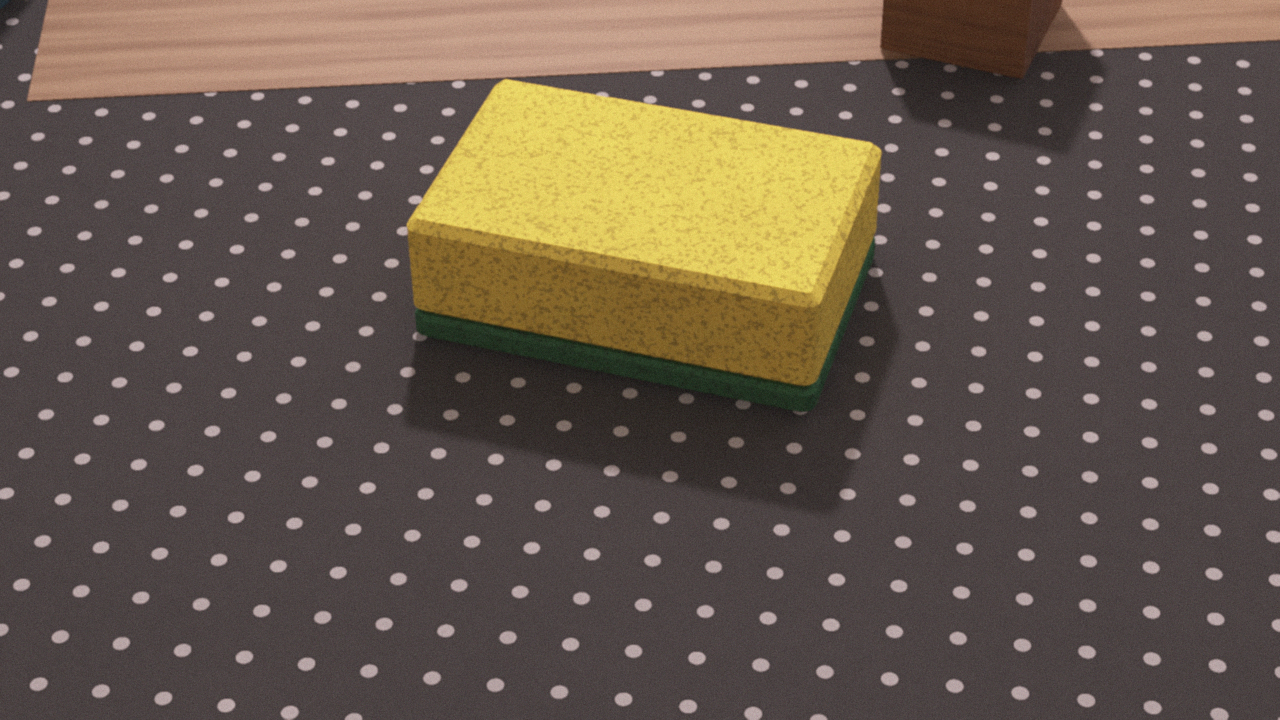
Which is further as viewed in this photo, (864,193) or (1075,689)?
(864,193)

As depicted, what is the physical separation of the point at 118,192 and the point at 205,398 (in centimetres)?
7.5

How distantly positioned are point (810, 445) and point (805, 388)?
0.012 metres

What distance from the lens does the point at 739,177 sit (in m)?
0.485

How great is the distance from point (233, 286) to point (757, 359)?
0.384ft

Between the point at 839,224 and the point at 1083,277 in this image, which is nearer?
the point at 839,224

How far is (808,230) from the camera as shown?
0.471 meters

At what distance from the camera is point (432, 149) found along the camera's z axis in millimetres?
544

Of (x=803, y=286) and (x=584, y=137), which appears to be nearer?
(x=803, y=286)

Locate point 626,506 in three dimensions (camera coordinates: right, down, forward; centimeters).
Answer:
(-0.3, 2.8, 45.5)

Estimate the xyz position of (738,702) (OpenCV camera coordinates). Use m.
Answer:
(0.017, 0.060, 0.418)

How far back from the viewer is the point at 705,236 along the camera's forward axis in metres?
0.470

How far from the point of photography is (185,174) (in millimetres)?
538

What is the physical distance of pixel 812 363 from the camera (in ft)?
1.528

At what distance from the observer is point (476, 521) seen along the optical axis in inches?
17.81

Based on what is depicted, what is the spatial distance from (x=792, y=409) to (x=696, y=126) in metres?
0.066

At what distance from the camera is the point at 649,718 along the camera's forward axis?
415 millimetres
